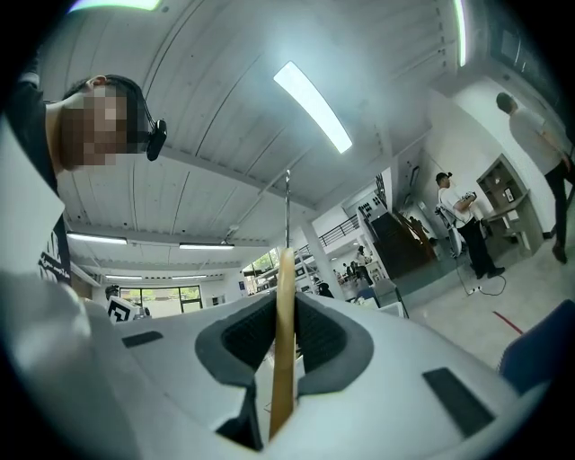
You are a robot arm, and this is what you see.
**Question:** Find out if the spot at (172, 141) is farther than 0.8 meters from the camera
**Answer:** yes

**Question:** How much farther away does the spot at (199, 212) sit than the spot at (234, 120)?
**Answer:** 1.01 meters

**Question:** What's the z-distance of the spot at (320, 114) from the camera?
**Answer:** 1.02 meters

